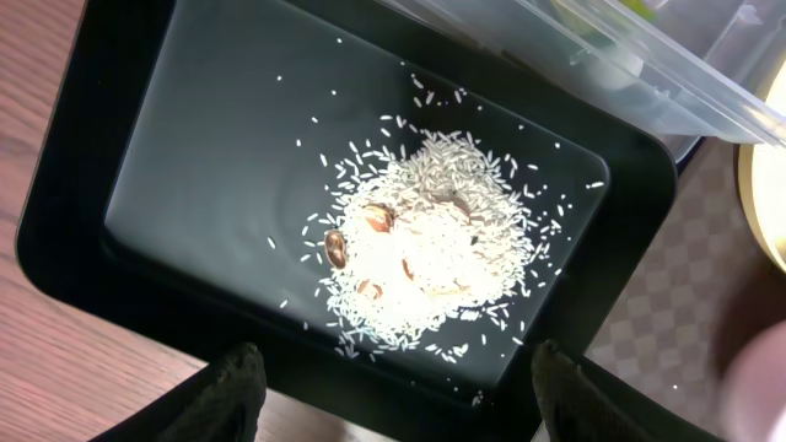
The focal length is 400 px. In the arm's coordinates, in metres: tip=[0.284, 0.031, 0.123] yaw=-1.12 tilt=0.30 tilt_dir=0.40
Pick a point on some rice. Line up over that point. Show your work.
Rice: at (423, 251)
Where the gripper would land: (390, 247)
Error right in the picture ≈ 0.017 m
Error up in the picture ≈ -0.001 m
Picture right, in the arm's axes = (cos(yaw), sin(yaw)) = (cos(-1.12), sin(-1.12)) = (0.436, -0.900)
Picture up, in the arm's axes = (-sin(yaw), cos(yaw)) = (0.900, 0.436)
Move = error right × picture right + error up × picture up = 0.017 × (0.436, -0.900) + (-0.001) × (0.900, 0.436) = (0.007, -0.016) m
Target = tip + move = (0.284, 0.031) + (0.007, -0.016) = (0.291, 0.015) m
Distance to move = √(0.007² + (-0.016)²) = 0.017 m
Lined up before moving (within 0.02 m)? 0.017 < 0.02, so yes
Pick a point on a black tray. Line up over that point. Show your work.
Black tray: at (74, 184)
Where the gripper would land: (390, 247)
Error right in the picture ≈ -0.158 m
Error up in the picture ≈ 0.033 m
Picture right, in the arm's axes = (cos(yaw), sin(yaw)) = (cos(-1.12), sin(-1.12)) = (0.436, -0.900)
Picture up, in the arm's axes = (-sin(yaw), cos(yaw)) = (0.900, 0.436)
Move = error right × picture right + error up × picture up = -0.158 × (0.436, -0.900) + 0.033 × (0.900, 0.436) = (-0.039, 0.157) m
Target = tip + move = (0.284, 0.031) + (-0.039, 0.157) = (0.245, 0.188) m
Distance to move = √((-0.039)² + 0.157²) = 0.162 m
Lined up before moving (within 0.02 m)? 0.162 ≥ 0.02, so no
